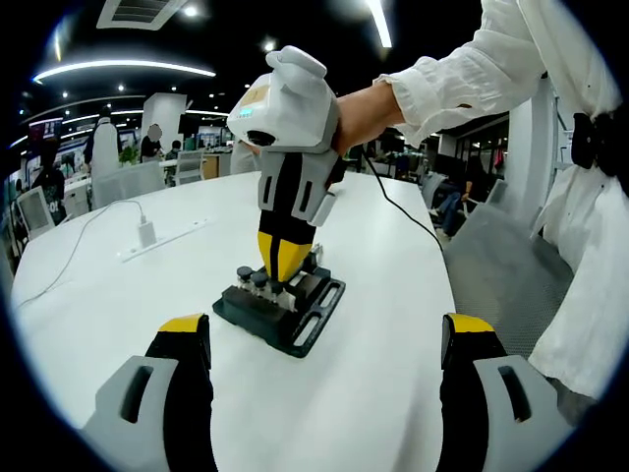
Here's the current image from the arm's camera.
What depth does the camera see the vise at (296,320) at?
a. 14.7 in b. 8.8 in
b
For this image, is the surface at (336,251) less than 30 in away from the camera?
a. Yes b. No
a
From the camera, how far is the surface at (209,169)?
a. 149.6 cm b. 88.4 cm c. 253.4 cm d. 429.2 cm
d
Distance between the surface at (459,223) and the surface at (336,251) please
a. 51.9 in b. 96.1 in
b
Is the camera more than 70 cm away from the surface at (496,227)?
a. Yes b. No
b
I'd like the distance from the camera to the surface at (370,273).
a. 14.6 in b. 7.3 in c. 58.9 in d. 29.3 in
a
